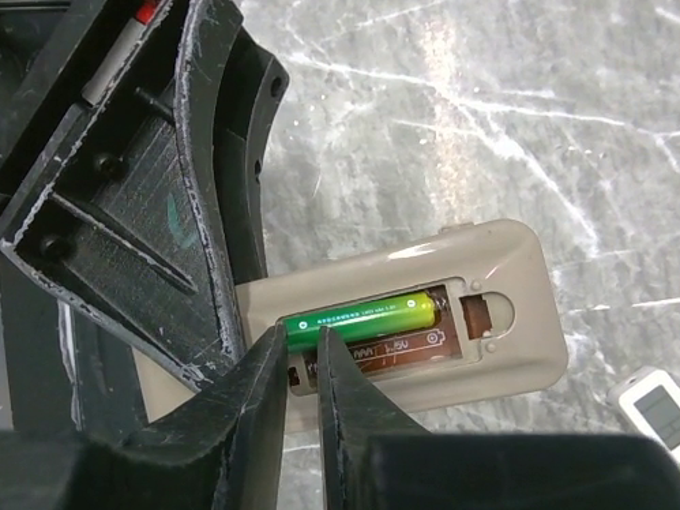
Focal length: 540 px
left or right to line up w/ the remote control @ (652, 400)?
Right
Distance, please: fingertips to the green battery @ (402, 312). (Unit: centimetres) Say it as you would aloud.
Three centimetres
